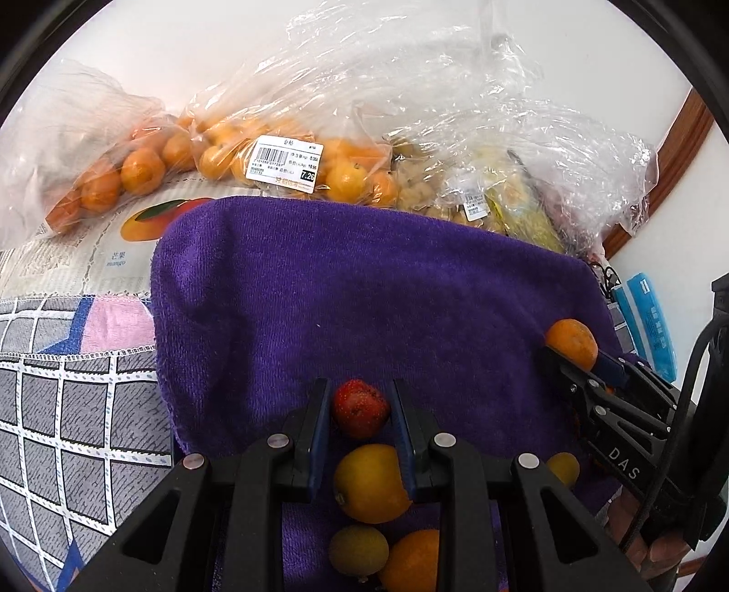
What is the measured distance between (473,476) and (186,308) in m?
0.111

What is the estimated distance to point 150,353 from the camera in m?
0.110

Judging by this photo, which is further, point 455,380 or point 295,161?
point 295,161

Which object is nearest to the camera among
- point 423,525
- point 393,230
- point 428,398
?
point 423,525

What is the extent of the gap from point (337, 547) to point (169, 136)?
30.1 cm

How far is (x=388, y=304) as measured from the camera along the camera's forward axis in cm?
16.3

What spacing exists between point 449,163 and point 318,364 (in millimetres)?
190

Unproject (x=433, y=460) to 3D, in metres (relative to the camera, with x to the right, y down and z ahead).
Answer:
(0.022, 0.043, 0.073)

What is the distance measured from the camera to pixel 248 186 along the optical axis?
0.185 metres

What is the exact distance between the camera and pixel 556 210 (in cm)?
22.2

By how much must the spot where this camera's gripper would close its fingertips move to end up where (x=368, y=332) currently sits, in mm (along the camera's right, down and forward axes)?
(5, -26, 20)

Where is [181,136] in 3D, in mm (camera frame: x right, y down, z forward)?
(-153, -154, 167)

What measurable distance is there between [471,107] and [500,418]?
0.249 m

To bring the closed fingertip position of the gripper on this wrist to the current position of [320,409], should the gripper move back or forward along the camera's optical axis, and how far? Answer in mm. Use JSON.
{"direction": "back", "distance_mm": 35}

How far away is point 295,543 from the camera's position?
0.088 metres

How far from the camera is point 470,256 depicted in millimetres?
184

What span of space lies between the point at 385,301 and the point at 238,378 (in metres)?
0.092

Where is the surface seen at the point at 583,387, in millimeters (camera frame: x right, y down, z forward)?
(125, 40, 116)

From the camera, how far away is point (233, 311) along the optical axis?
4.90 inches

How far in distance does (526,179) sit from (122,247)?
1.118 feet

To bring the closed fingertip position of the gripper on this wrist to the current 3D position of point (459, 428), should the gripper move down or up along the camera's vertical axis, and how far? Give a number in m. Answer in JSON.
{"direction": "down", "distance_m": 0.025}

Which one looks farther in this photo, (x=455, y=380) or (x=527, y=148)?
(x=527, y=148)

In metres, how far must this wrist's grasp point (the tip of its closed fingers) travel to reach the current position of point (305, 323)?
0.043

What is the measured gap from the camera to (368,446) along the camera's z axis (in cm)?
10.2

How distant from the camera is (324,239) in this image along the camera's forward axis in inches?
5.90

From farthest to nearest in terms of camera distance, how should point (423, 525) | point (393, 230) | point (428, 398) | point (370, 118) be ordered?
point (370, 118) > point (393, 230) > point (428, 398) > point (423, 525)
